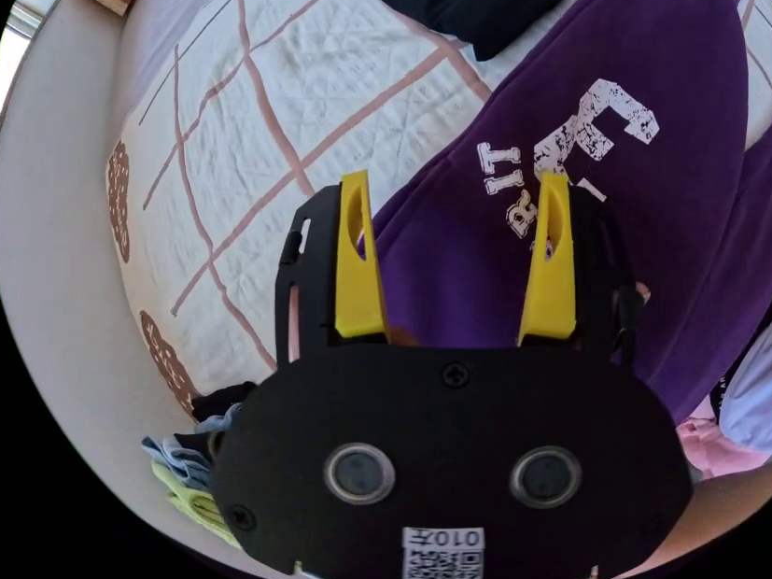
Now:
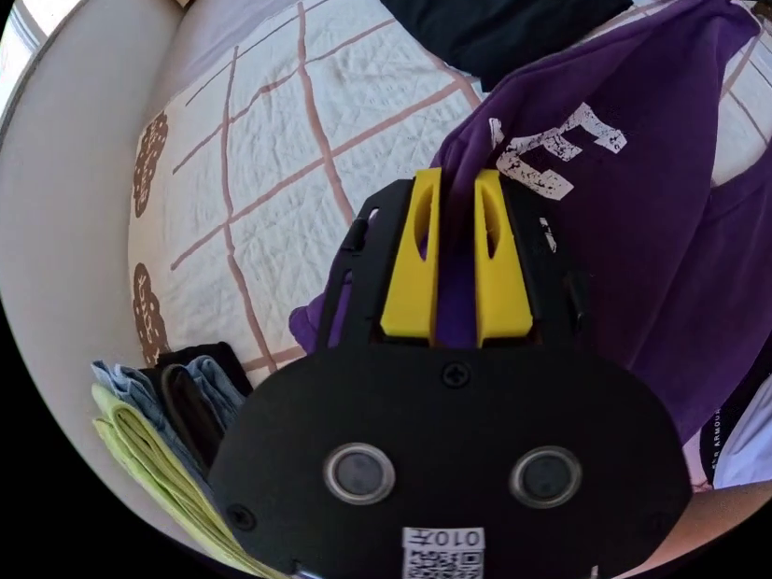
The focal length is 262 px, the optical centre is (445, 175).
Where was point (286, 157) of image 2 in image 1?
[250, 175]
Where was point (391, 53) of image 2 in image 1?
[351, 21]
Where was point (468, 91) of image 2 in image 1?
[457, 59]
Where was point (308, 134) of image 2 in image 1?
[270, 143]
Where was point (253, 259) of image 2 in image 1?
[248, 297]
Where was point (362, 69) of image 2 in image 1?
[318, 47]
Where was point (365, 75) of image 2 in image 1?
[323, 54]
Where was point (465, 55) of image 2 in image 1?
[447, 14]
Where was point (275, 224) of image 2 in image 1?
[260, 255]
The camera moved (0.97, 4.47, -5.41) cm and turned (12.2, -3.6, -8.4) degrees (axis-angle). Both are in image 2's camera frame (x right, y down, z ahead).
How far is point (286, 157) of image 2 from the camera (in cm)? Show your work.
Match in image 1: (250, 175)
Lens distortion: too large to triangulate
Estimated depth ≈ 30.4 cm
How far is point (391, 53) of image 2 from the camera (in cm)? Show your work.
Match in image 1: (351, 21)
Lens distortion: too large to triangulate
Estimated depth ≈ 32.9 cm
